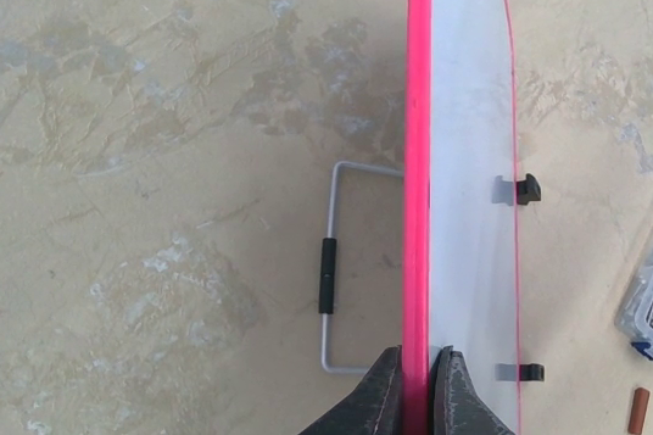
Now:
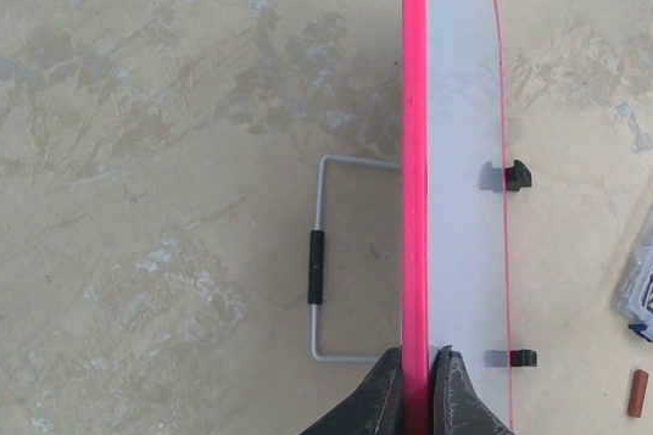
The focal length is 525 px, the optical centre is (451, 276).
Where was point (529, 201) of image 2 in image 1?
[538, 216]
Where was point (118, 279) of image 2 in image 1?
[126, 277]
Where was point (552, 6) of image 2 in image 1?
[565, 26]
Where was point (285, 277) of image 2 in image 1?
[297, 282]
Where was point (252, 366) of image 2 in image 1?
[260, 372]
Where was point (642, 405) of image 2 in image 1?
[643, 423]
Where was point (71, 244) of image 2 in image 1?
[78, 239]
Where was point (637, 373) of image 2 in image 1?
[639, 391]
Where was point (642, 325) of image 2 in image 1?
[645, 344]
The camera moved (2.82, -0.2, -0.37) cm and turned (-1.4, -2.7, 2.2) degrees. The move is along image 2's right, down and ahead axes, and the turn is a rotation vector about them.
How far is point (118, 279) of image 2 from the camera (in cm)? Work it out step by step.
Same point in image 1: (126, 277)
Lens distortion: small
Without the rotation = (126, 277) rotated by (1.4, 2.7, -2.2) degrees = (159, 276)
Parallax in x = 159 − 118 = 41 px
Pixels from centre = 159 − 451 = -292 px
Depth = (focal length × move right − pixels from centre × move ahead) / parallax = (525 × 2.82 − (-292) × (-0.37)) / 41 = (1480.5 − 108.04) / 41 = 1372.46 / 41 = 33.5 cm
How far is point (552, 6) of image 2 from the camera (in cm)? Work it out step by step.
Same point in image 1: (565, 26)
Lens distortion: small
Without the rotation = (565, 26) rotated by (1.4, 2.7, -2.2) degrees = (583, 2)
Parallax in x = 583 − 552 = 31 px
Pixels from centre = 583 − 451 = 132 px
Depth = (focal length × move right − pixels from centre × move ahead) / parallax = (525 × 2.82 − 132 × (-0.37)) / 31 = (1480.5 − (-48.84)) / 31 = 1529.34 / 31 = 49.3 cm
